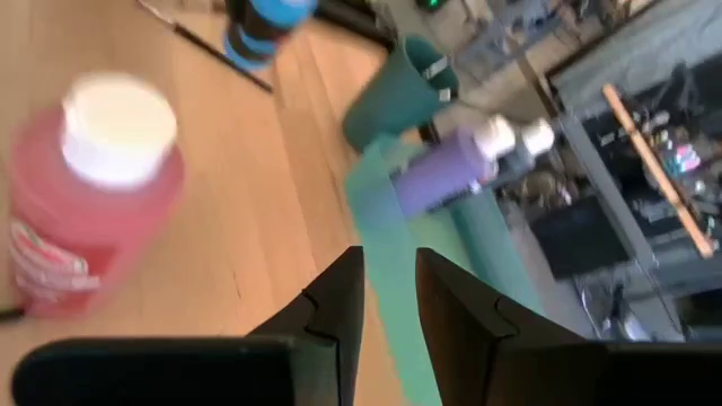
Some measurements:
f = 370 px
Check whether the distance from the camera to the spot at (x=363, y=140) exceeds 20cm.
Yes

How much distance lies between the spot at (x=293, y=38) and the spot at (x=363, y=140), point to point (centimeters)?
15.8cm

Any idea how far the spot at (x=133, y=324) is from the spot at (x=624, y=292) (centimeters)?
348.8cm

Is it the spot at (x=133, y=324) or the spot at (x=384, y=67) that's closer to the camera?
The spot at (x=133, y=324)

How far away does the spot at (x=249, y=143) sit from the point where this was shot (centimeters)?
33.6cm

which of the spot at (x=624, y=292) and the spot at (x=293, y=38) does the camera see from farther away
The spot at (x=624, y=292)

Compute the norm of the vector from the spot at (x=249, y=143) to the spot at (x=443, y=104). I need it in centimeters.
18.8cm

